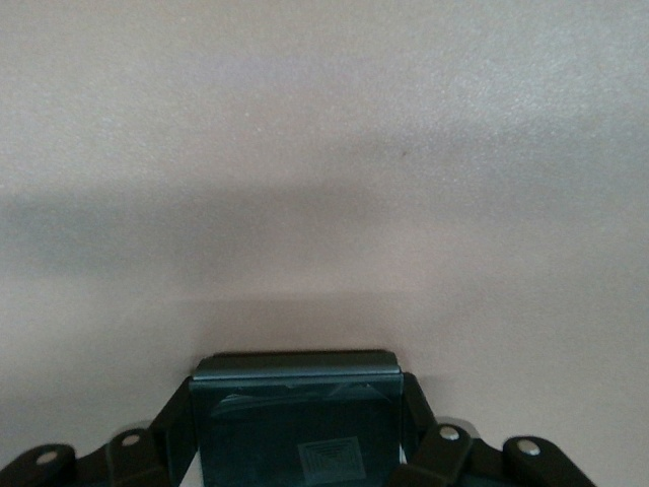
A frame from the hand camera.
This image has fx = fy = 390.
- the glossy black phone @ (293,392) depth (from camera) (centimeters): 13.1
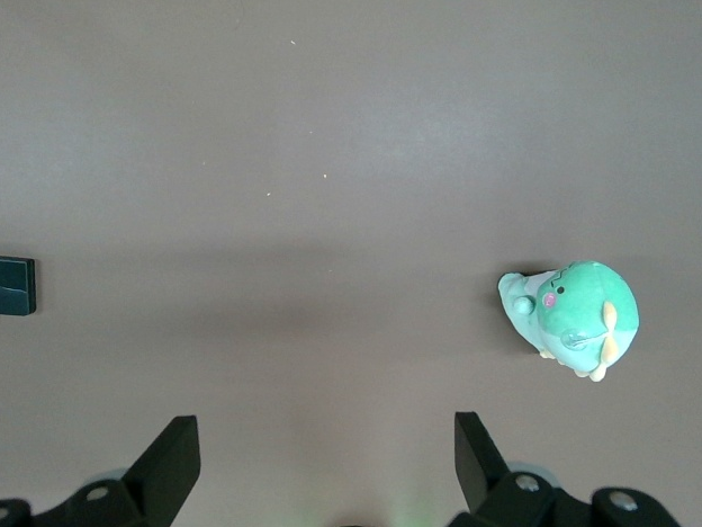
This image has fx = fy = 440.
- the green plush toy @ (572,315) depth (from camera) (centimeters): 46.0
